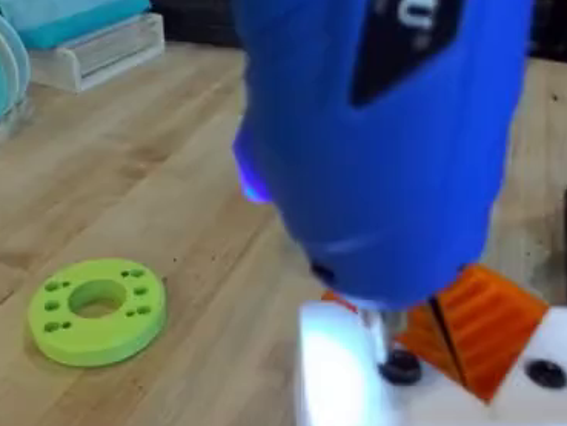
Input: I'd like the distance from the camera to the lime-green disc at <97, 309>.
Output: 0.394 m
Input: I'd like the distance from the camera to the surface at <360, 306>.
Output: 0.116 m
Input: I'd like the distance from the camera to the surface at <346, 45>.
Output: 0.098 m
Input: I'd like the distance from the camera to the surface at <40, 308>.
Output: 0.370 m
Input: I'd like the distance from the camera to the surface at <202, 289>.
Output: 0.419 m
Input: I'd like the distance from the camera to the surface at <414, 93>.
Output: 0.100 m
